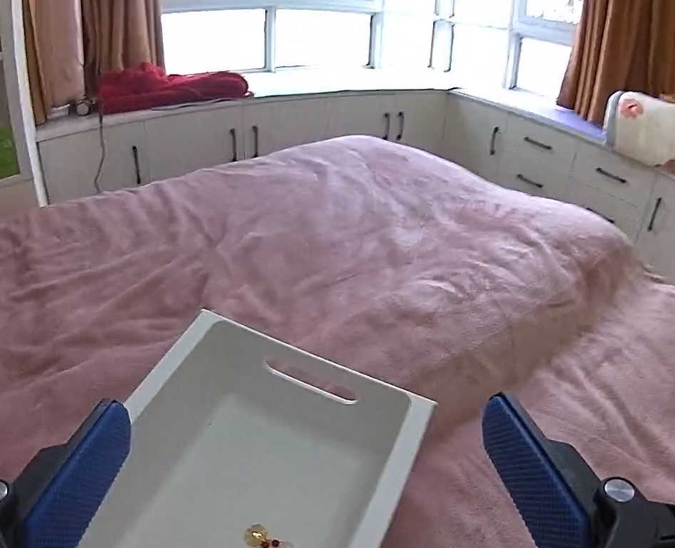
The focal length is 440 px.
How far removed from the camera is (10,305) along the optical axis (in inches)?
20.48

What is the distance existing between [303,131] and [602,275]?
1.270 meters

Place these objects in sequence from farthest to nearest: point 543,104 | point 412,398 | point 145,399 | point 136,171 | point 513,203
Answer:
1. point 543,104
2. point 136,171
3. point 513,203
4. point 412,398
5. point 145,399

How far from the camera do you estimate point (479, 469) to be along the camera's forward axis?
340 mm

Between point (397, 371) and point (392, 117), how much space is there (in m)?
1.617

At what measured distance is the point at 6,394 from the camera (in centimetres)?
38.2

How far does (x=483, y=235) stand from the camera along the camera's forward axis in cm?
65.4

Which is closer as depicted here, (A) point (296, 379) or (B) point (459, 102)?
(A) point (296, 379)

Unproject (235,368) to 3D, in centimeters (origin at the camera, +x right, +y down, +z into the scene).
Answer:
(-8.4, 7.9, 35.0)

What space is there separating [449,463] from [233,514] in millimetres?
187

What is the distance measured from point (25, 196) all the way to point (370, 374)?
2.953ft

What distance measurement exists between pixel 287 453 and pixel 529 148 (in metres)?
1.717

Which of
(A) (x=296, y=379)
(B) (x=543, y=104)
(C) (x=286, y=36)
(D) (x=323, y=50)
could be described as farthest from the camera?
(D) (x=323, y=50)

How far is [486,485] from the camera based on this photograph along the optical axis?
1.072 feet

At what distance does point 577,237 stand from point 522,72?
79.95 inches

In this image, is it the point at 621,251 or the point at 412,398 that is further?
the point at 621,251

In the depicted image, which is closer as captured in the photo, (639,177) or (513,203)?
(513,203)

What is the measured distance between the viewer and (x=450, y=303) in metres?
0.487

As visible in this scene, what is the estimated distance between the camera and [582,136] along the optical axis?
57.13 inches

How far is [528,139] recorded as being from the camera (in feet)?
5.455

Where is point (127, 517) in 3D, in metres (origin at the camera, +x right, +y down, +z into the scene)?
(-0.156, 0.186, 0.266)

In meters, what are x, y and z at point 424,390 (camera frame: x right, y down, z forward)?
(0.083, 0.110, 0.397)

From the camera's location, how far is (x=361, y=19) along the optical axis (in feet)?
7.210
